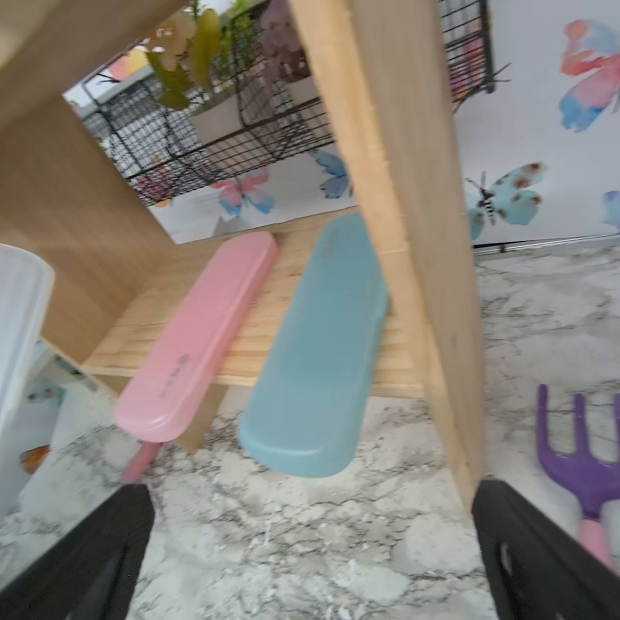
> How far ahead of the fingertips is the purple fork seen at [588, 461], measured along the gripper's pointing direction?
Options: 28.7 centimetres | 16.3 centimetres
16.3 centimetres
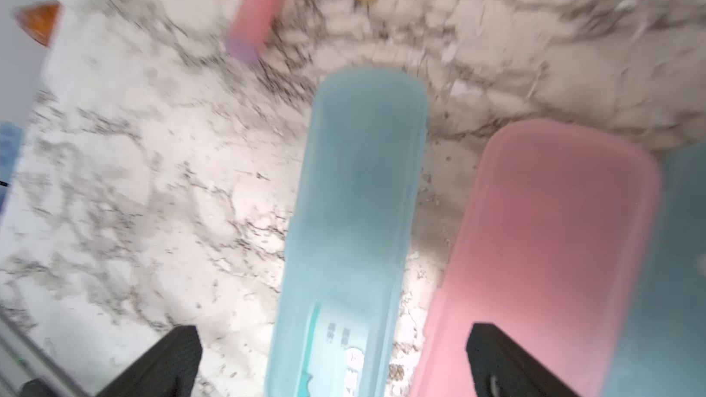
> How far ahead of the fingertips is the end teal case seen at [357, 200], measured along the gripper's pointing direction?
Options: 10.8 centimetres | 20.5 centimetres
10.8 centimetres
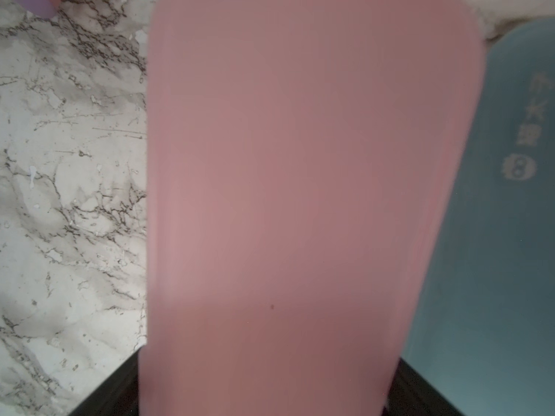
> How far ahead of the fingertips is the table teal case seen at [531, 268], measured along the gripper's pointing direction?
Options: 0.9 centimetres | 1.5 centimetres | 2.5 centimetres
2.5 centimetres
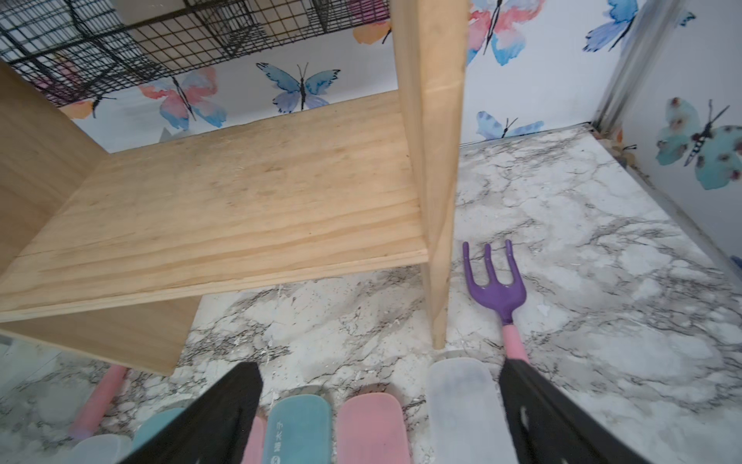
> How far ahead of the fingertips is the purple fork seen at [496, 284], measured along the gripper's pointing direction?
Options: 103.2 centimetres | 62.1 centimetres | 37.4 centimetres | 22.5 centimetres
22.5 centimetres
